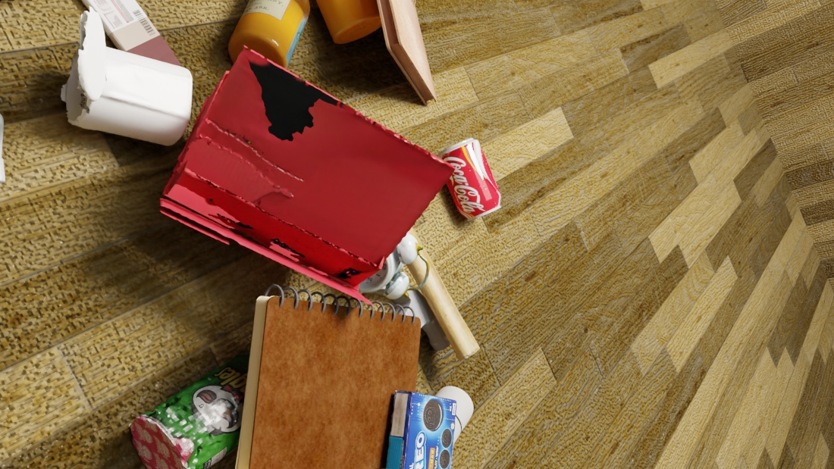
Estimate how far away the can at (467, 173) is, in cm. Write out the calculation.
Opposite edges: (454, 144), (483, 215)
Real size ~ 10.8 cm
Size in the image = sqrt((483 - 454)**2 + (215 - 144)**2) = 77 px
Focal length ~ 700 px
Depth = focal length * real size / size in the image = 700 * 10.8 / 77 = 98.2 cm
